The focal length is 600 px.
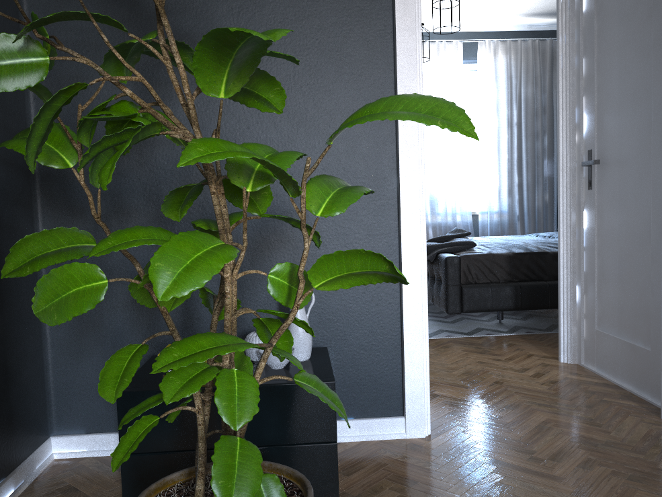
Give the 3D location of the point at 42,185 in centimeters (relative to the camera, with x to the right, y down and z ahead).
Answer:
(-107, -23, 222)

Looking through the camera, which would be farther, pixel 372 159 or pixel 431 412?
pixel 431 412

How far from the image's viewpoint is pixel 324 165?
7.48 ft

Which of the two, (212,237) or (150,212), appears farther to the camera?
(150,212)

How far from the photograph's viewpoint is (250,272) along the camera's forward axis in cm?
125

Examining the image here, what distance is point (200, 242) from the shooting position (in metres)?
1.06

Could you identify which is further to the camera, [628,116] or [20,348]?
[628,116]

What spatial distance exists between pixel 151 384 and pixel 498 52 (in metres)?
6.16

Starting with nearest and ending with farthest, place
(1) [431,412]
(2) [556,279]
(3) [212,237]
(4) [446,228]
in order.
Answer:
(3) [212,237] → (1) [431,412] → (2) [556,279] → (4) [446,228]

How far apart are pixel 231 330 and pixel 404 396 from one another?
1.32m

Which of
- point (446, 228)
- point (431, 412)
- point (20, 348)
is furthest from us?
point (446, 228)

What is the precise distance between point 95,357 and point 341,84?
1398 mm

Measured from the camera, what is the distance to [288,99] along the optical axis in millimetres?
2256

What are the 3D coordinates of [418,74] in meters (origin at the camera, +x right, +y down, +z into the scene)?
(0.33, -0.65, 2.26)

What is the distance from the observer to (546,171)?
6.98 meters

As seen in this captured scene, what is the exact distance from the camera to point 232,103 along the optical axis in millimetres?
2246

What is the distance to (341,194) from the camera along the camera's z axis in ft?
4.21

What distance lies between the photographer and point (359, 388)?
2.34m

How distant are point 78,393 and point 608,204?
8.45ft

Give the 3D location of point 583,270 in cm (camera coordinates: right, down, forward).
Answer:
(138, 12, 324)

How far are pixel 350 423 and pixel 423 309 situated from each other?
20.8 inches

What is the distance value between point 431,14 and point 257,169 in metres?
5.97

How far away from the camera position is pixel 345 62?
7.42ft
